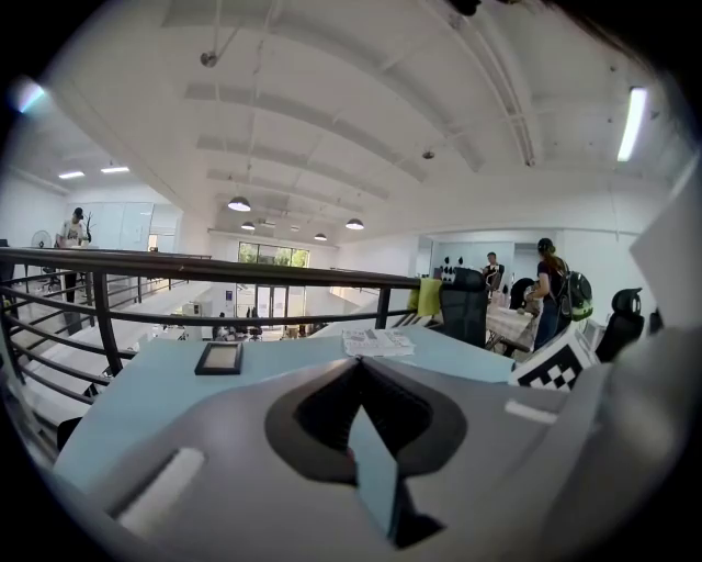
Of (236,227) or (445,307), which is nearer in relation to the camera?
(445,307)

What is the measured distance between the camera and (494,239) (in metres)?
3.568

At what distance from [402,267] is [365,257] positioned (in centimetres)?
147.6

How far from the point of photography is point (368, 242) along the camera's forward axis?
5453 millimetres

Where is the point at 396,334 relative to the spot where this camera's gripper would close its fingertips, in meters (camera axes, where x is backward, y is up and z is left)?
(-0.526, -0.178, -0.162)

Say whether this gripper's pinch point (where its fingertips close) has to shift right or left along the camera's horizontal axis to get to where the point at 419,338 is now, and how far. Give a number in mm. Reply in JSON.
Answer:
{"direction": "right", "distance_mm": 287}

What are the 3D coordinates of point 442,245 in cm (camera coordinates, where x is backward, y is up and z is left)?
(-481.9, 101.7, -279.1)

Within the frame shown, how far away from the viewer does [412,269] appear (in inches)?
167.74

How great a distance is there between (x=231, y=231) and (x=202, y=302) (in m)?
2.632

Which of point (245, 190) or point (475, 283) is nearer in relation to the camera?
point (475, 283)

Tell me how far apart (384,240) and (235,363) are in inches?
194.01

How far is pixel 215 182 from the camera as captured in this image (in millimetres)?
3477

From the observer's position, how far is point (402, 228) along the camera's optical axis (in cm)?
436.9

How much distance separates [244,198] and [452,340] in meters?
3.931

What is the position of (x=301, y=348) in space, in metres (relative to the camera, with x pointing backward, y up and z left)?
(-0.506, -0.236, 0.177)

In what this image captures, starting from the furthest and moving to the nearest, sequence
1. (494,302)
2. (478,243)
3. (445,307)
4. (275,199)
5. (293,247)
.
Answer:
(293,247), (275,199), (478,243), (494,302), (445,307)

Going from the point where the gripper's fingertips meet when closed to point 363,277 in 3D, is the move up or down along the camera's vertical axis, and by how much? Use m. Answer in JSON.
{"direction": "up", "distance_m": 0.054}

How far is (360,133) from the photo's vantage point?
8.311 feet

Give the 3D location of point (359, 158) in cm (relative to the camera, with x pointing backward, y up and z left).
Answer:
(-328.4, 271.3, -10.5)

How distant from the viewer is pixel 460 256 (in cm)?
437.9

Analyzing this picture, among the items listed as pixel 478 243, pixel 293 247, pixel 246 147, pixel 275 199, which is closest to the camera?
pixel 246 147

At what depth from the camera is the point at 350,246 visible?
607.1cm

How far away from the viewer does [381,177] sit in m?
3.902

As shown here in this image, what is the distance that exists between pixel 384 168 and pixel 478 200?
226.7 centimetres

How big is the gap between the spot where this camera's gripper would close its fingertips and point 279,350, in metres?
0.467

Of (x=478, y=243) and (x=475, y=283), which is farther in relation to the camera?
(x=478, y=243)

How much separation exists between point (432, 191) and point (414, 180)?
58.0 cm
